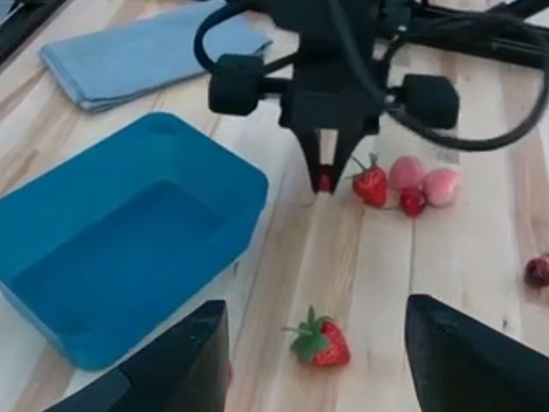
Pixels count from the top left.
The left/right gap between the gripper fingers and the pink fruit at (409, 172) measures twelve centimetres to the right.
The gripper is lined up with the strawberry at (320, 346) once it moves three centimetres to the right and fourteen centimetres down.
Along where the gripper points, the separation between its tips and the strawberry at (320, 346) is twenty-one centimetres.
